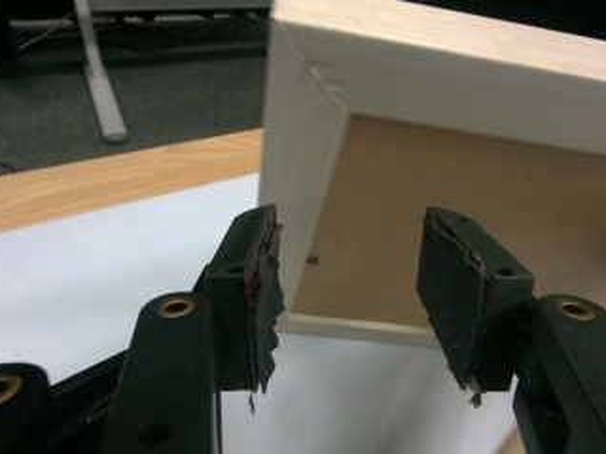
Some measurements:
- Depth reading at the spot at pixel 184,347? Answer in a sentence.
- It's 63 millimetres away.
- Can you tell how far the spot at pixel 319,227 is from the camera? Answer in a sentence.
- Its depth is about 183 millimetres.
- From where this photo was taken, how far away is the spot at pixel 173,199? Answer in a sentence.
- The depth is 320 millimetres.
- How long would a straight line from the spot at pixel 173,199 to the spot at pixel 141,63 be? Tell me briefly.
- approx 1600 millimetres
